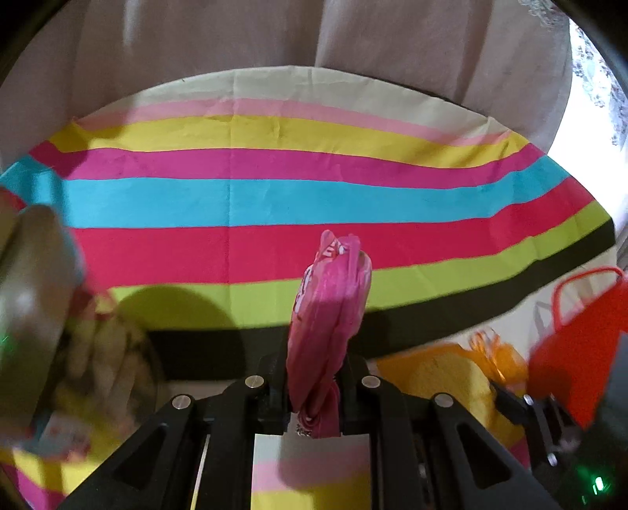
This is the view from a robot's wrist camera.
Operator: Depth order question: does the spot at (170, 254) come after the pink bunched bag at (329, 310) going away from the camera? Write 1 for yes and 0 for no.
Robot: 1
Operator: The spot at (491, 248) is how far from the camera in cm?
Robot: 27.8 cm
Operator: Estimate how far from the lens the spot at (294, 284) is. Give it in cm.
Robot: 21.4 cm
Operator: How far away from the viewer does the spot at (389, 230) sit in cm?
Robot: 27.7 cm
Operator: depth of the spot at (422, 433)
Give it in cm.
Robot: 6.1 cm
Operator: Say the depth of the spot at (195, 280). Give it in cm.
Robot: 20.6 cm
